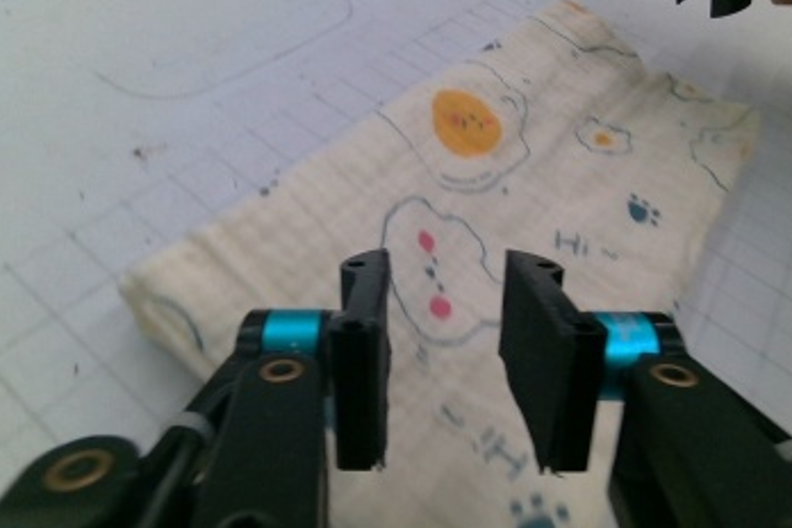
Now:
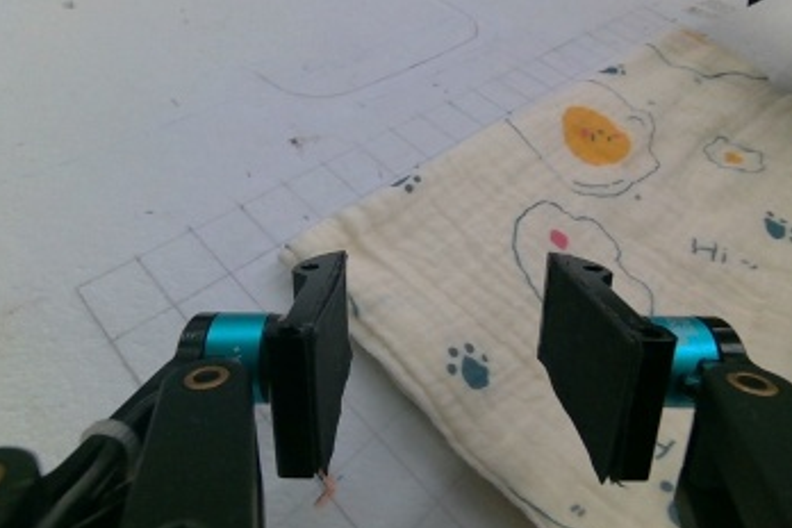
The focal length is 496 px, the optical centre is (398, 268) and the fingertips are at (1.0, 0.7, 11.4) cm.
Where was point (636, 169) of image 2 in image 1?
[505, 158]
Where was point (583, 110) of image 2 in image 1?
[456, 93]
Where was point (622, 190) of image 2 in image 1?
[490, 183]
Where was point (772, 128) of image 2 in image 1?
[640, 106]
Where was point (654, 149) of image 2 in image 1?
[525, 134]
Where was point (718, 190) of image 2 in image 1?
[585, 175]
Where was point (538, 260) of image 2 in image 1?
[405, 265]
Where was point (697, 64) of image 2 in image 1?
[574, 35]
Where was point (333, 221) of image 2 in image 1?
[184, 239]
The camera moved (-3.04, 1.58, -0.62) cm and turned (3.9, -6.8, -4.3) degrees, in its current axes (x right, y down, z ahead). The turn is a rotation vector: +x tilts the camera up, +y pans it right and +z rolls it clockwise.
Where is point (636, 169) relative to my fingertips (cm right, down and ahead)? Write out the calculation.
Same point in image 1: (505, 158)
Lens distortion: small
Corrected for the turn = (505, 158) rotated by (-3.9, 6.8, 4.3) degrees = (574, 201)
Parallax in x = 574 - 636 = -62 px
Pixels from centre = 574 - 398 = 176 px
Depth = (focal length × move right - pixels from centre × move ahead) / parallax = (496 × (-3.04) - 176 × (-0.62)) / (-62) = (-1507.84 - (-109.12)) / (-62) = -1398.72 / (-62) = 22.6 cm
Right of the camera = (x - centre x) × depth / focal length = (636 - 398) × 22.6 / 496 = 10.8 cm
Down from the camera = (y - centre y) × depth / focal length = (169 - 268) × 22.6 / 496 = -4.5 cm
Offset = (right, down, depth) - fingertips = (10.8, -4.5, 22.6) - (1.0, 0.7, 11.4) = (9.8, -5.2, 11.2) cm
Between the fingers? no
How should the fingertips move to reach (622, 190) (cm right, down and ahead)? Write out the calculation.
Same point in image 1: (490, 183)
Lens distortion: small
Corrected for the turn = (490, 183) rotated by (-3.9, 6.8, 4.3) degrees = (556, 225)
Parallax in x = 556 - 622 = -66 px
Pixels from centre = 556 - 398 = 158 px
Depth = (focal length × move right - pixels from centre × move ahead) / parallax = (496 × (-3.04) - 158 × (-0.62)) / (-66) = (-1507.84 - (-97.96)) / (-66) = -1409.88 / (-66) = 21.4 cm
Right of the camera = (x - centre x) × depth / focal length = (622 - 398) × 21.4 / 496 = 9.7 cm
Down from the camera = (y - centre y) × depth / focal length = (190 - 268) × 21.4 / 496 = -3.4 cm
Offset = (right, down, depth) - fingertips = (9.7, -3.4, 21.4) - (1.0, 0.7, 11.4) = (8.7, -4.1, 10.0) cm
Between the fingers? no
